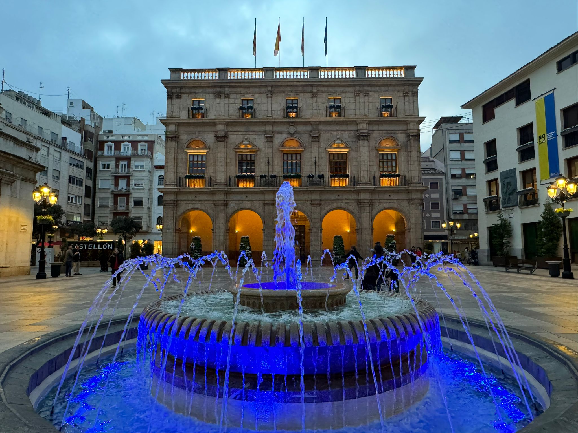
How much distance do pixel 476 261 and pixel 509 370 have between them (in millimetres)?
27407

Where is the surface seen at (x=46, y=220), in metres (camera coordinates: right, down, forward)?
(-11.91, 0.20, 16.42)

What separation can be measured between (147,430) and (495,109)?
106 ft

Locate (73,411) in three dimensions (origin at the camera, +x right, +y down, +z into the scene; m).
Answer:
(-2.22, 2.02, 3.44)

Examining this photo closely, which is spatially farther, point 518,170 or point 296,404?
point 518,170

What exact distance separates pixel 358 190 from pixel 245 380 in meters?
23.2

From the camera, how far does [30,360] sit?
3.78m

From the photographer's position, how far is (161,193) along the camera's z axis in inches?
1912

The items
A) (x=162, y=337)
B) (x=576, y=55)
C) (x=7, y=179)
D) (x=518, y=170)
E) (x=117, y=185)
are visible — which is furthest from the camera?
(x=117, y=185)

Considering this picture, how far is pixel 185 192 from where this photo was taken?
25.9 meters

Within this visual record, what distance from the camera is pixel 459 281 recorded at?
51.8 feet

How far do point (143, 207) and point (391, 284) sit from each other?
4256cm

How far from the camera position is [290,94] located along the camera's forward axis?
2683cm

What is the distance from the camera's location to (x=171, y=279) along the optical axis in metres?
16.7

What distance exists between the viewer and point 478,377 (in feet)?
13.9

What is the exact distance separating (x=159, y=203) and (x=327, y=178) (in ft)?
98.9

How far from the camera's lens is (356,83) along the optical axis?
2648 cm

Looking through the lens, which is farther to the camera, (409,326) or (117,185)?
(117,185)

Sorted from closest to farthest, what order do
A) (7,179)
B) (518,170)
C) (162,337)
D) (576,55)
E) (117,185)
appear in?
(162,337) → (7,179) → (576,55) → (518,170) → (117,185)

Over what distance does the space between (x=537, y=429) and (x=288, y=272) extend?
4.21 m

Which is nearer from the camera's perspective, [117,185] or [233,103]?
[233,103]

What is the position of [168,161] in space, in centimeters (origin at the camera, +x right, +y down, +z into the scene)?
(-943, -429, 2611)

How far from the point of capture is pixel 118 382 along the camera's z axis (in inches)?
162
